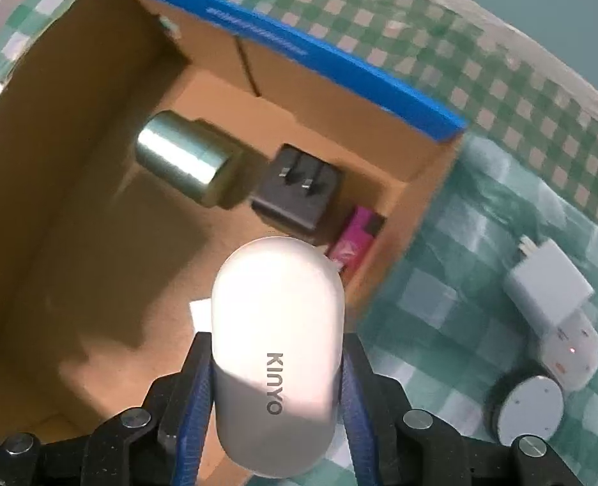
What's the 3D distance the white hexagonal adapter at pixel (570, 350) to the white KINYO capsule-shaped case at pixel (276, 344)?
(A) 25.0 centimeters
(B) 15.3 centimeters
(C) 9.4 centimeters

A

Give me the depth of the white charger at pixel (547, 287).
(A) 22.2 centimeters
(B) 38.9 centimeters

A

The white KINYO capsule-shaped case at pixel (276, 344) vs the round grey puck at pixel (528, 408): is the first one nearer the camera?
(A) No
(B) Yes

B

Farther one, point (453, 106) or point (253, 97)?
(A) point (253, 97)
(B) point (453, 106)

B

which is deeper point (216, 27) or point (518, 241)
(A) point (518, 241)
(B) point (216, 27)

A

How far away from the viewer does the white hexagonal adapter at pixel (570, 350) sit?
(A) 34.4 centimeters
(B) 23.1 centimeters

B

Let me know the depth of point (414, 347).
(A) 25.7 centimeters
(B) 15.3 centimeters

A

